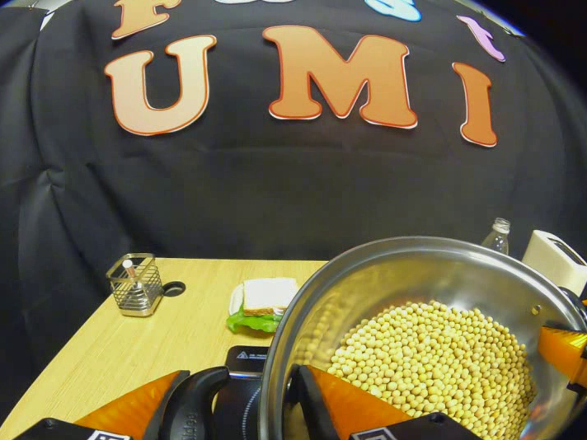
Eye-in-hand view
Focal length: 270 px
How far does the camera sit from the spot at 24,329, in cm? 33.5 cm
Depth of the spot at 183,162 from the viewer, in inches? 23.2 in
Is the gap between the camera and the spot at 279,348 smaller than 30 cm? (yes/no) yes
